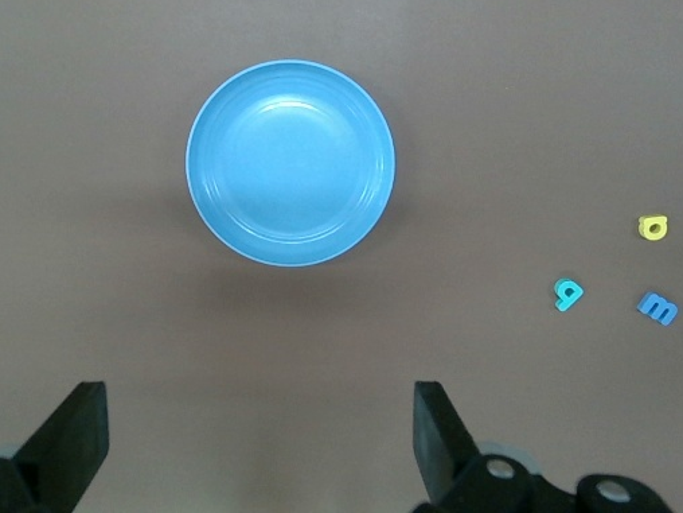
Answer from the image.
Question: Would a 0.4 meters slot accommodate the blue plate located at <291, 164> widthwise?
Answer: Yes

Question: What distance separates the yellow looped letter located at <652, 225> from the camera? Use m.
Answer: 0.528 meters from the camera.

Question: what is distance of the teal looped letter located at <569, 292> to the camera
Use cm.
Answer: I'd say 54.2 centimeters.

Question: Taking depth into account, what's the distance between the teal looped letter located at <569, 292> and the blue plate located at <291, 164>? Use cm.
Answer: roughly 32.0 centimeters

